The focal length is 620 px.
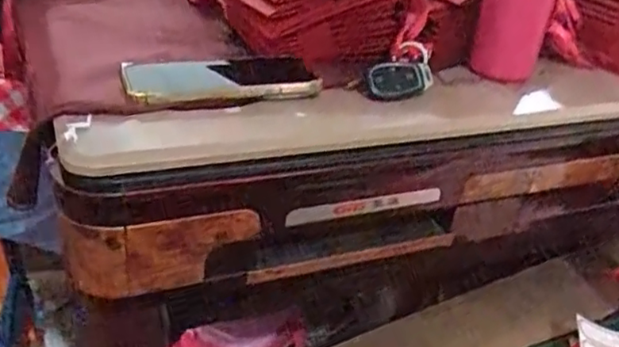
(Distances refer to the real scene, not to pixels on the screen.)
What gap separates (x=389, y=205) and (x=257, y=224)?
4.65 inches

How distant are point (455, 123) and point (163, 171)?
0.837 feet

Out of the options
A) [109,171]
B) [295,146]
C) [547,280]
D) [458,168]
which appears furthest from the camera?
[547,280]

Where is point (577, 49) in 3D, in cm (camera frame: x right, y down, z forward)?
(29.1, -13.5, 67.1)

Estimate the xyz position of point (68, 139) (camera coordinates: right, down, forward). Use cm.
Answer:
(-17.1, -2.4, 44.0)

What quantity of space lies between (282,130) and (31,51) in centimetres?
50.7

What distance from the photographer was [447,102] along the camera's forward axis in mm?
558

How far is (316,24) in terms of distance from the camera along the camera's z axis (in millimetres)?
605

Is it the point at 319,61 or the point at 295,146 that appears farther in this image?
the point at 319,61

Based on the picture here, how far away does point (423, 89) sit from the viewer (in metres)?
0.557

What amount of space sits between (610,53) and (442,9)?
0.229 m

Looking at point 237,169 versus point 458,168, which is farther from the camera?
point 458,168

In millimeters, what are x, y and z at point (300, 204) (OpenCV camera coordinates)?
(-7, 24, 493)

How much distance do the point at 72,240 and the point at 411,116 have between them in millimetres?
293

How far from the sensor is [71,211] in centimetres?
44.3

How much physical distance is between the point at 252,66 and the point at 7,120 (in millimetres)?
326

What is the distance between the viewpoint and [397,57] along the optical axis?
56.9 centimetres

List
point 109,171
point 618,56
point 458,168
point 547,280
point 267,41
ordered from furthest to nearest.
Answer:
point 547,280
point 618,56
point 267,41
point 458,168
point 109,171

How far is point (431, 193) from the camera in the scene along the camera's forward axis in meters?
0.540

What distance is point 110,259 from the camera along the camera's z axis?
466 mm

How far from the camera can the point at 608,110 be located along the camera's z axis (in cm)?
60.2

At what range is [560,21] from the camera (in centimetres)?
67.3

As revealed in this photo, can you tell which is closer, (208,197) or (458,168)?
(208,197)
